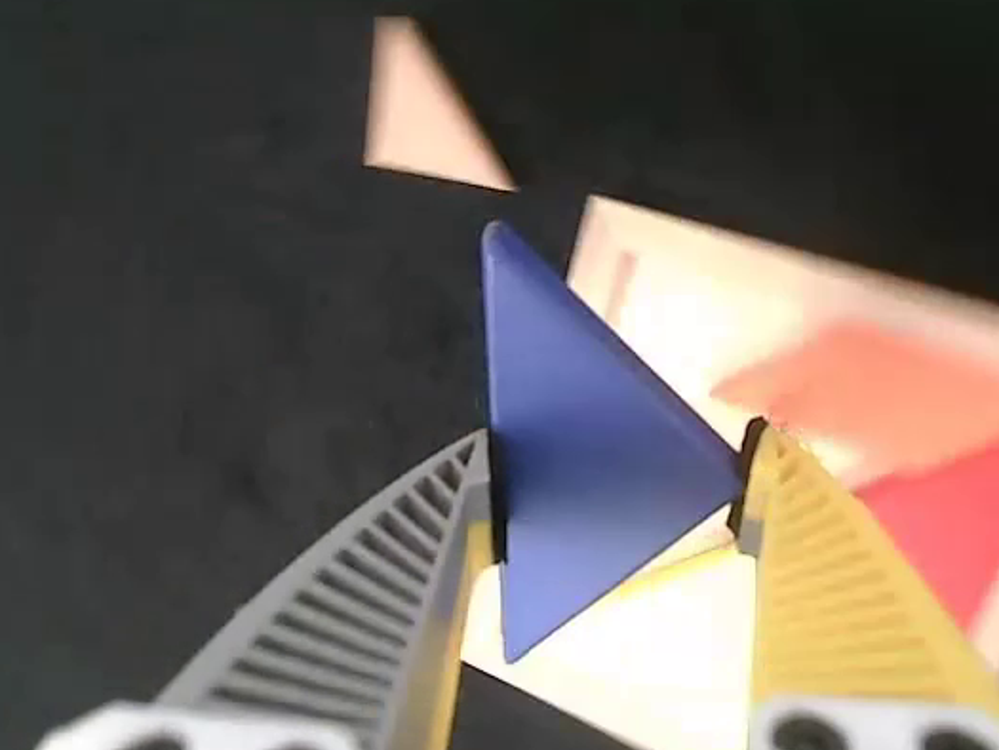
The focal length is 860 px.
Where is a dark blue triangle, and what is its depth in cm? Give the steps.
Position in the image: (609, 469)
Edges: (495, 442), (710, 429)
Apparent size = √((710 − 495)² + (442 − 429)²) = 215 px
Real size ≈ 3.1 cm
Depth = focal length × real size ÷ apparent size = 860 × 3.1 ÷ 215 = 12.4 cm
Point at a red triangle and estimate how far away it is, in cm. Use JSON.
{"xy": [956, 516], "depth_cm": 18.2}
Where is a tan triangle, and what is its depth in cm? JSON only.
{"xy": [423, 132], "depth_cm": 20.2}
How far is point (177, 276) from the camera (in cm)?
22.8
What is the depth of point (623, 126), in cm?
19.1
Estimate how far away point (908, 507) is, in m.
0.18
